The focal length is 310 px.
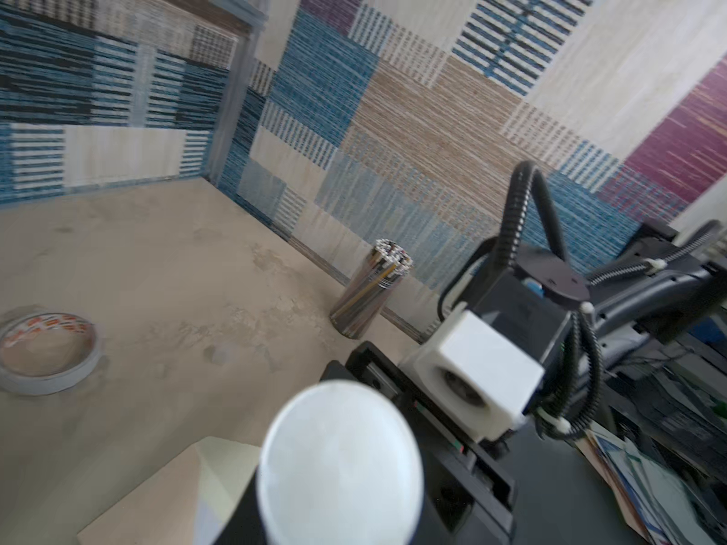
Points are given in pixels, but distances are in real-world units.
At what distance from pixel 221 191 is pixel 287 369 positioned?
1.894ft

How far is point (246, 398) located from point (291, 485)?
409 mm

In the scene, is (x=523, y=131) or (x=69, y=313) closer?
(x=69, y=313)

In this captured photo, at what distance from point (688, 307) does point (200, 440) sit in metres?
0.55

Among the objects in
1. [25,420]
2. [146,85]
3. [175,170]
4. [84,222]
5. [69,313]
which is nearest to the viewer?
[25,420]

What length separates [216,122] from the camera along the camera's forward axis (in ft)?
2.46

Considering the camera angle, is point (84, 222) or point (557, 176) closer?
point (84, 222)

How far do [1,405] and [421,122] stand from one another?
0.73 meters

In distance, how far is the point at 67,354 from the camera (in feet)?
1.07

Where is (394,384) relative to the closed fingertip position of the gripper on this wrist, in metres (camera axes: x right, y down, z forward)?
(0.026, 0.013, 0.086)

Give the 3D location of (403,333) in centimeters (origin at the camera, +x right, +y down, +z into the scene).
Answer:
(8.9, 13.4, 74.4)

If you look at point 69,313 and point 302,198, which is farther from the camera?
point 302,198

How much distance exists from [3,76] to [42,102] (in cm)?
5.4

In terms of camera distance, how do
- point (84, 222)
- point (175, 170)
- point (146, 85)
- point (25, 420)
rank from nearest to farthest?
point (25, 420) < point (84, 222) < point (146, 85) < point (175, 170)

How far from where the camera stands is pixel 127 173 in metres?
0.60

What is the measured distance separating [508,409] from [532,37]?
0.66m

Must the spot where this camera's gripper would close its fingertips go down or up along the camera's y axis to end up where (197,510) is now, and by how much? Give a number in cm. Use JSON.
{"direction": "down", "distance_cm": 17.8}

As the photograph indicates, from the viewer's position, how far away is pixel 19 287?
1.134ft

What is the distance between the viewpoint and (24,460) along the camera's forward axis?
0.834 ft

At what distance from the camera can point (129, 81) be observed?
509 millimetres

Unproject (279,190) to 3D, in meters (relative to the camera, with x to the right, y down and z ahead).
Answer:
(-0.229, -0.206, 0.793)

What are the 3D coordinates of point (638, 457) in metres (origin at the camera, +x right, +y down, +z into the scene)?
(0.626, 0.396, 0.779)

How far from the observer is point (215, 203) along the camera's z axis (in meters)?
0.71

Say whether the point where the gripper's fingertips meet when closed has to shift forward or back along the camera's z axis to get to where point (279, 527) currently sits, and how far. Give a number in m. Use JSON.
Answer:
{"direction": "back", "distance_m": 0.042}

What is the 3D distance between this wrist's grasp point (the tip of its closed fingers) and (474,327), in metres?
0.06

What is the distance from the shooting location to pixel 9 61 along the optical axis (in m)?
0.36

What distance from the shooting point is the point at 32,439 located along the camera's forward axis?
0.27m
